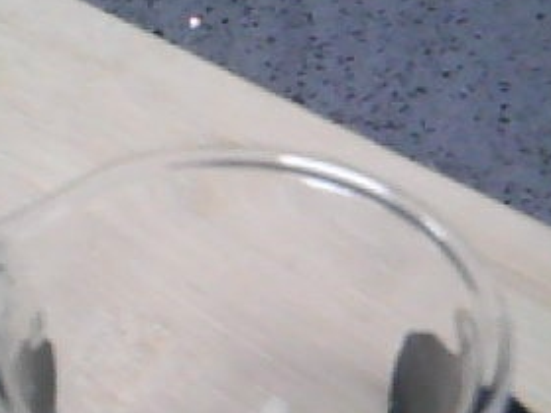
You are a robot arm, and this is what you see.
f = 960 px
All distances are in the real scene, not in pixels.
The Euclidean distance from the point at x=233, y=284 to the point at x=418, y=252 measures 27 mm.
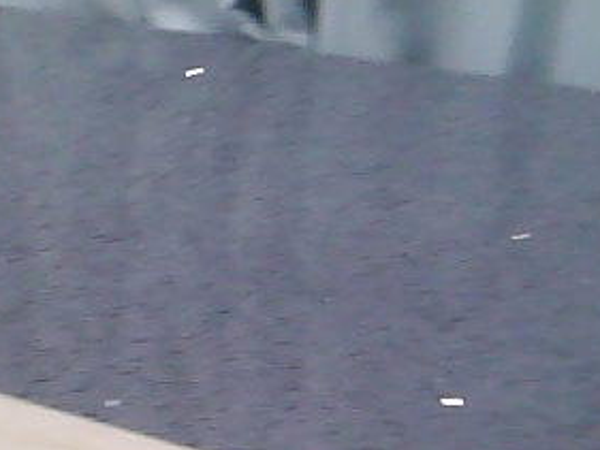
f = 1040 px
The Euclidean distance from the point at x=539, y=3 to the point at x=551, y=79 measures 42 mm.
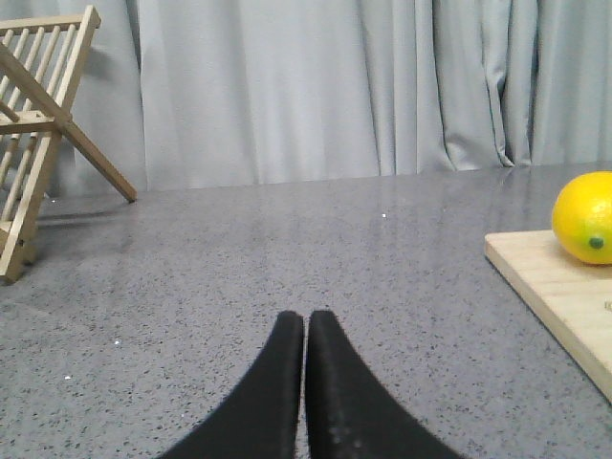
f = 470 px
The Euclidean distance from the lemon at x=585, y=216 to the point at x=164, y=332 measures 308 mm.
